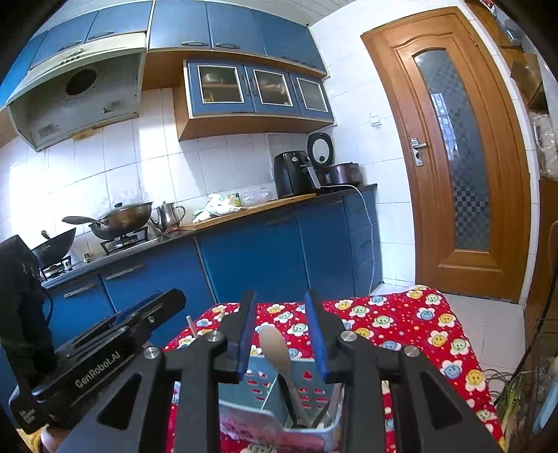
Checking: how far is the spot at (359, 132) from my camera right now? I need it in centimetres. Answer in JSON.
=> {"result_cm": 133.0}
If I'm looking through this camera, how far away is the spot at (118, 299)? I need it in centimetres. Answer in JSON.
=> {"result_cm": 55.4}
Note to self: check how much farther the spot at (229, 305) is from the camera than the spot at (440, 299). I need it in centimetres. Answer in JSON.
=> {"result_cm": 21.1}
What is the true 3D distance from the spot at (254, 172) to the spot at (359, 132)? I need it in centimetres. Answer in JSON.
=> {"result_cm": 82.5}
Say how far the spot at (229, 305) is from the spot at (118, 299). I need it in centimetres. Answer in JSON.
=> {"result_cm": 41.3}
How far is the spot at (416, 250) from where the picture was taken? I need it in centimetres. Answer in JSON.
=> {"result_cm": 124.8}
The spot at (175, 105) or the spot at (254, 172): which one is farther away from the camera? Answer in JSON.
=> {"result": "spot at (254, 172)"}
